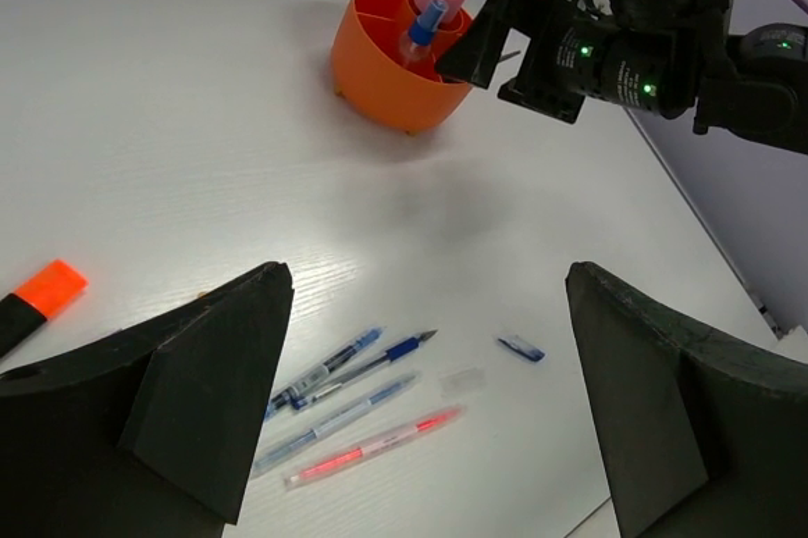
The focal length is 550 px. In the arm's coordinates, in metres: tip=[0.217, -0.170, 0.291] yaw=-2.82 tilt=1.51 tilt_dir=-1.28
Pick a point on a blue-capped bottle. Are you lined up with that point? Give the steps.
Blue-capped bottle: pixel (415, 41)
Where the gripper would land if it went straight down: (242, 459)
Offset right in the image ≈ 0.059 m
Offset up in the image ≈ 0.327 m
Image right, in the arm's axes = (cos(yaw), sin(yaw)) = (cos(-2.82), sin(-2.82)) = (-0.949, -0.316)
Image up, in the arm's axes = (-sin(yaw), cos(yaw)) = (0.316, -0.949)
Move = offset right · image right + offset up · image up = 0.059 · (-0.949, -0.316) + 0.327 · (0.316, -0.949) = (0.047, -0.329) m
Target = tip + move = (0.217, -0.170) + (0.047, -0.329) = (0.264, -0.499) m
Length of the move = √(0.047² + (-0.329)²) = 0.332 m
Lined up (within 0.02 m)? 0.332 ≥ 0.02, so no
